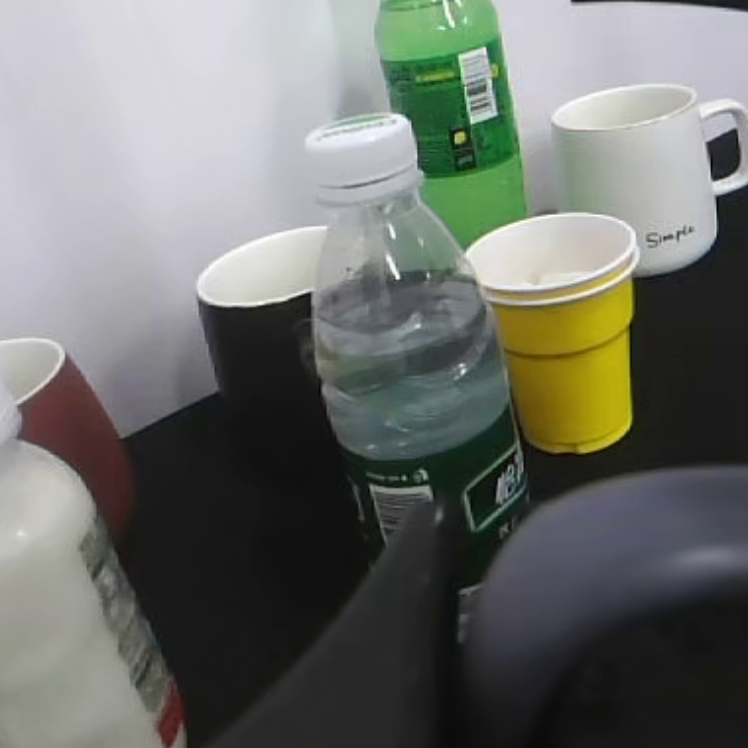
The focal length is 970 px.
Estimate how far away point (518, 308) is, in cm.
37.5
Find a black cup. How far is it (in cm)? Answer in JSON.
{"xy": [258, 337], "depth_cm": 39.8}
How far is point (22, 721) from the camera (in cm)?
25.4
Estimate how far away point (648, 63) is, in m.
0.68
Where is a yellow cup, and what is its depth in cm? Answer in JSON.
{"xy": [561, 329], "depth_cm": 37.6}
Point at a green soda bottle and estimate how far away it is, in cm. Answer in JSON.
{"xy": [445, 71], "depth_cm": 46.1}
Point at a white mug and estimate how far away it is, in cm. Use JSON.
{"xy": [640, 172], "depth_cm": 53.4}
